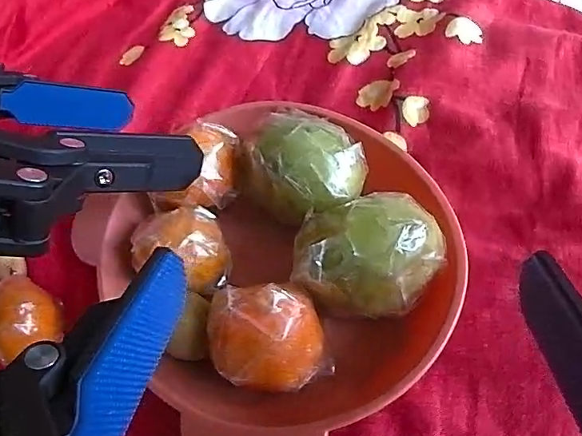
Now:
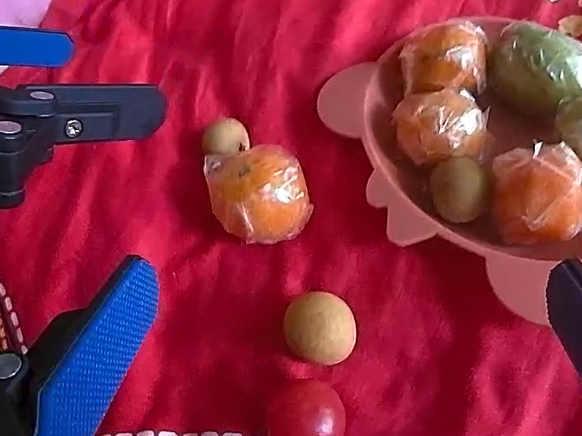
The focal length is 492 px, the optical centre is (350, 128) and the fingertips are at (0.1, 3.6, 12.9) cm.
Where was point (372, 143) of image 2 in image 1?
[106, 272]
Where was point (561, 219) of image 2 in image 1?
[270, 376]
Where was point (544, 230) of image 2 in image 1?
[251, 386]
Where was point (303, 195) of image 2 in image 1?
[43, 327]
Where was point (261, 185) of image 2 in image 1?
[0, 320]
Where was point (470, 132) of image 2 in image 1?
[197, 259]
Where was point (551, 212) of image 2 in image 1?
[252, 369]
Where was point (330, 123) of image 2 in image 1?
[77, 249]
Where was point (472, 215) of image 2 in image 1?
[195, 356]
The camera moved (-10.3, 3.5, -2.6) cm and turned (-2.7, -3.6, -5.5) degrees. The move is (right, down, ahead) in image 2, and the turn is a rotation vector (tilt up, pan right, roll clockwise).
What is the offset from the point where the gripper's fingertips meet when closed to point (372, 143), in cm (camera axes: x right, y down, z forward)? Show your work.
In image 1: (106, 272)
Lens distortion: too large to triangulate
Estimated depth ≈ 21.1 cm
Right of the camera = (x - centre x) × depth / focal length = (372 - 350) × 21.1 / 492 = 0.9 cm
Down from the camera = (y - centre y) × depth / focal length = (143 - 128) × 21.1 / 492 = 0.6 cm
Offset = (right, down, depth) - fingertips = (0.9, 0.6, 21.1) - (0.1, 3.6, 12.9) = (0.8, -3.0, 8.2) cm
Would closing now pinch that exact spot? no
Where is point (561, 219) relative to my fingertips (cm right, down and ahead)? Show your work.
In image 1: (270, 376)
Lens distortion: too large to triangulate
Estimated depth ≈ 17.0 cm
Right of the camera ≈ 7.9 cm
Down from the camera ≈ 3.4 cm
Offset = (right, down, depth) - fingertips = (7.9, 3.4, 17.0) - (0.1, 3.6, 12.9) = (7.8, -0.2, 4.1) cm
Would closing now pinch that exact spot? no
